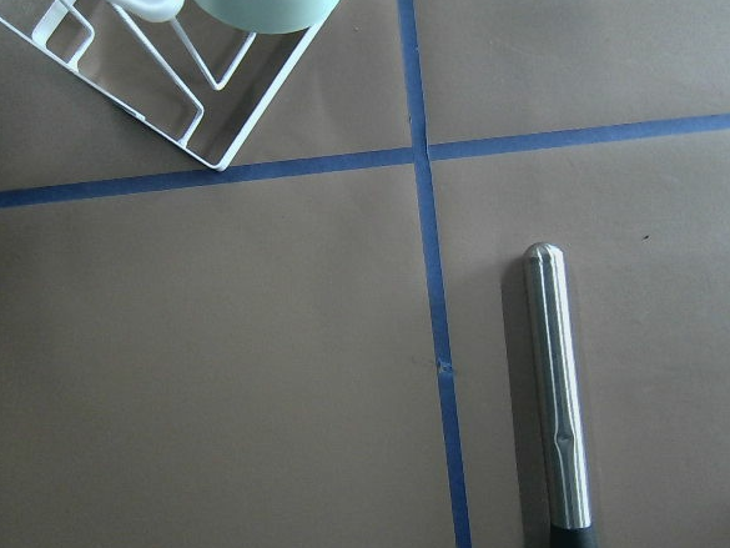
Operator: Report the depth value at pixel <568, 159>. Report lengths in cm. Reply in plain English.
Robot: Pixel <568, 159> appears at a camera distance of 36 centimetres.
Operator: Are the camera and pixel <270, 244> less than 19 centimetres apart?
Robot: No
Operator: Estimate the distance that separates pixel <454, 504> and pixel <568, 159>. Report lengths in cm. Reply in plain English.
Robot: Between pixel <454, 504> and pixel <568, 159>, the distance is 23 centimetres.
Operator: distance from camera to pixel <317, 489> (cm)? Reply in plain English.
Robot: The depth at pixel <317, 489> is 36 centimetres.
